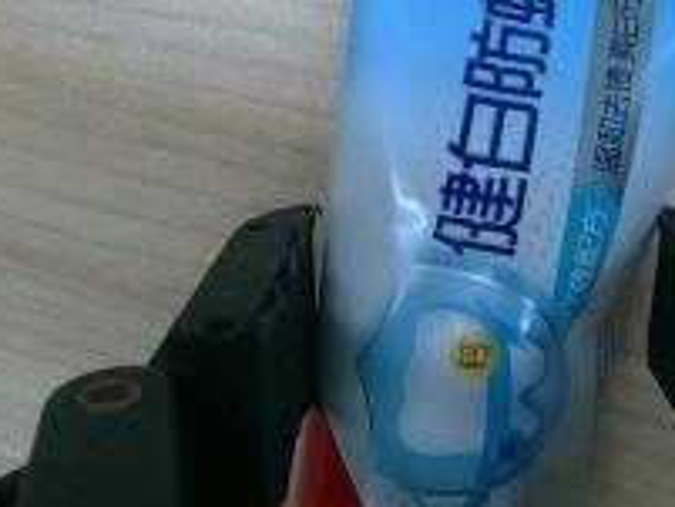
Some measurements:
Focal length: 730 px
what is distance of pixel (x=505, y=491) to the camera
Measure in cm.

Roughly 8.9cm from the viewpoint.

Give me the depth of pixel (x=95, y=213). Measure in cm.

Estimated at 11.9cm.

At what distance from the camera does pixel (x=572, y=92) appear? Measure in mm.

Close to 90mm.

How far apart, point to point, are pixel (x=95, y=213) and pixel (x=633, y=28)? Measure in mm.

Roughly 85mm in a straight line.

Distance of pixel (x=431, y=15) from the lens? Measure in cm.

I'd estimate 9.3cm.

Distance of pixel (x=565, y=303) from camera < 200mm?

Yep.

